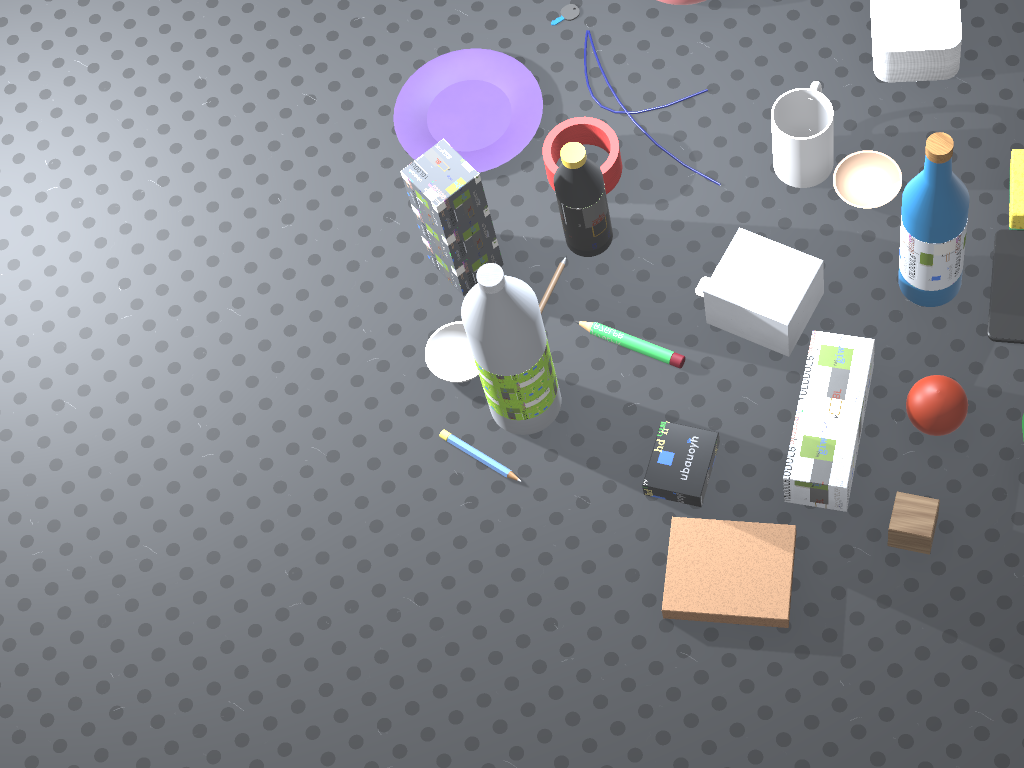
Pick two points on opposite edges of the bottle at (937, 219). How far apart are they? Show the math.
Real size ≈ 7.4 cm
Opposite edges: (901, 217), (967, 221)
Size in the image = √((967 − 901)² + (221 − 217)²) = 66 px
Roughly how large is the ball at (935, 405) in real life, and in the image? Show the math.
Real size ≈ 6.9 cm
Opposite edges: (906, 405), (967, 405)
Size in the image = 967 − 906 = 61 px
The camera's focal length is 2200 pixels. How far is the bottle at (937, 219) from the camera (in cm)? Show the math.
Distance = focal length × real size / size in the image = 2200 × 7.4 / 66 = 246.7 cm
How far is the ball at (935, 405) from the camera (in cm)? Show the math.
Distance = focal length × real size / size in the image = 2200 × 6.9 / 61 = 248.9 cm
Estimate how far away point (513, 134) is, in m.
2.85
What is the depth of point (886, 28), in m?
2.86
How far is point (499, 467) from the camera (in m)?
2.64
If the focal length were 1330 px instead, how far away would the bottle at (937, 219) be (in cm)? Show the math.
Distance = focal length × real size / size in the image = 1330 × 7.4 / 66 = 149.1 cm
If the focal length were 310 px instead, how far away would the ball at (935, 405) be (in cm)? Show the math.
Distance = focal length × real size / size in the image = 310 × 6.9 / 61 = 35.1 cm
